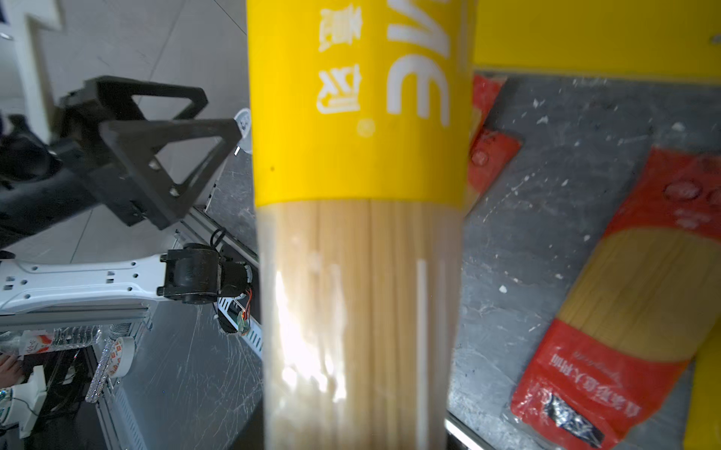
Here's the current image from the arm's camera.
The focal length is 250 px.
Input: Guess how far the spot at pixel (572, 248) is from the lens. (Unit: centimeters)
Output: Around 27.6 cm.
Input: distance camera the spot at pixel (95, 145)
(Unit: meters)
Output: Around 0.167 m.
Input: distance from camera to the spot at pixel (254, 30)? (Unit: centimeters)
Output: Around 6.5 cm.
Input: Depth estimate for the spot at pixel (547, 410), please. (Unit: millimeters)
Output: Around 242 mm.
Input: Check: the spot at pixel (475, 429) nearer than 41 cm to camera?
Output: Yes.
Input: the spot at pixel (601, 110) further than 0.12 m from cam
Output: Yes.
